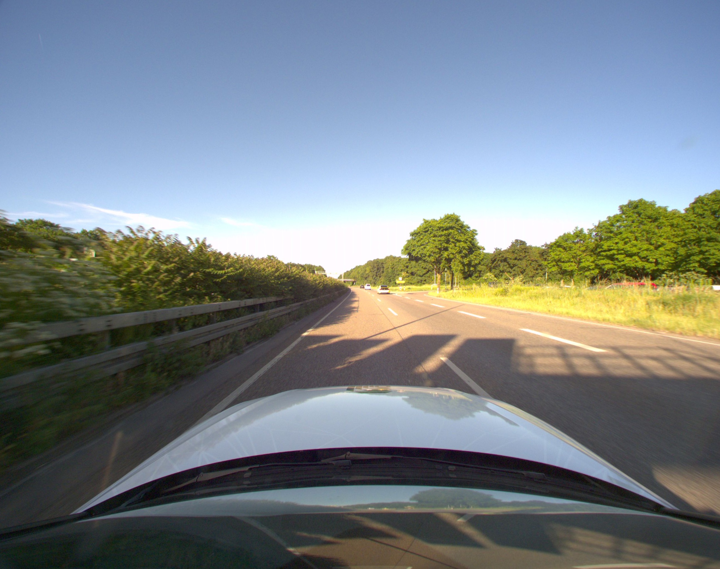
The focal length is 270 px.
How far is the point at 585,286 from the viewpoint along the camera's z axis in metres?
17.4

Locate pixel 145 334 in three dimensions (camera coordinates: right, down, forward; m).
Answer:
(-3.57, 0.82, 4.39)

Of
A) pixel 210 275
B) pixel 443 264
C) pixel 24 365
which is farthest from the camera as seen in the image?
pixel 443 264

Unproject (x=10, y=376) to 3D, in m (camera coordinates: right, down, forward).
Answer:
(-3.27, 0.85, 2.48)

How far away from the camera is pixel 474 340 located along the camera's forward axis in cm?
738

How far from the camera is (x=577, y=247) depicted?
43981 mm

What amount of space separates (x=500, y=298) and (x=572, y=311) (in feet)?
25.1

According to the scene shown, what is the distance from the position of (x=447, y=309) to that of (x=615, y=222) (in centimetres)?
3763

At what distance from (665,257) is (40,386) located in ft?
163

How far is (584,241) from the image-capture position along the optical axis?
43729mm

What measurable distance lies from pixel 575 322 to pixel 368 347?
901 centimetres

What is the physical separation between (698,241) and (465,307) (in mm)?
31963

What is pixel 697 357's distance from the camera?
5490 mm

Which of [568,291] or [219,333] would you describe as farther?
[568,291]

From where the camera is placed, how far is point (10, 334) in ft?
7.10

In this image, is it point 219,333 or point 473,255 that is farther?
point 473,255

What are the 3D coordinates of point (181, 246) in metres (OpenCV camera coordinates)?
(-4.47, -0.87, 6.57)

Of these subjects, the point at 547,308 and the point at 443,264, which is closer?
the point at 547,308

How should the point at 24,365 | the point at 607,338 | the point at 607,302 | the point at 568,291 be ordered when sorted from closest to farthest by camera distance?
1. the point at 24,365
2. the point at 607,338
3. the point at 607,302
4. the point at 568,291

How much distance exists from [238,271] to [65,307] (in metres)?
5.51

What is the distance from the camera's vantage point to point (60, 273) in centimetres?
273

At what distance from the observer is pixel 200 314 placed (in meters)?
5.53

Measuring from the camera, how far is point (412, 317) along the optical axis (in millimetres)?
12797
